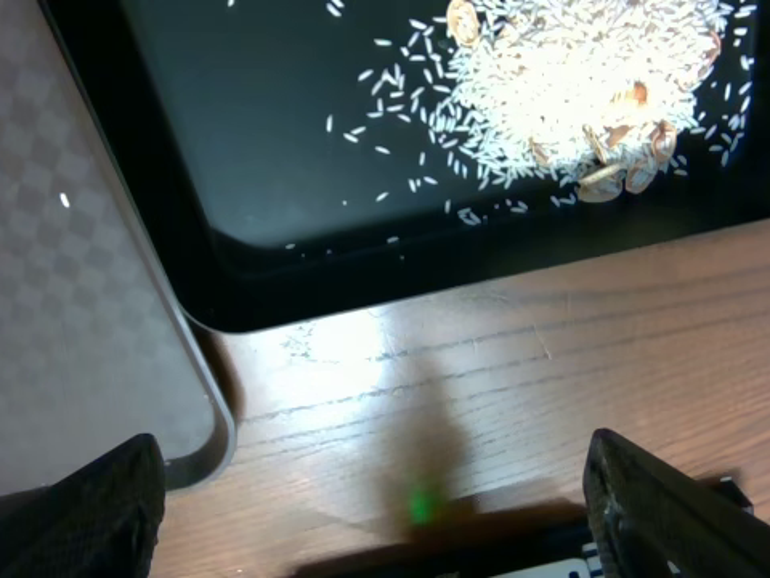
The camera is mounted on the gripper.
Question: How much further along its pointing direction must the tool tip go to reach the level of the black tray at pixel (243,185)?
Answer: 6.6 inches

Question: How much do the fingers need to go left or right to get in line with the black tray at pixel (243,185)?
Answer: 2.3 inches to the left

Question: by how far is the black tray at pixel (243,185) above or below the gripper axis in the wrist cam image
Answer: 0.5 inches up

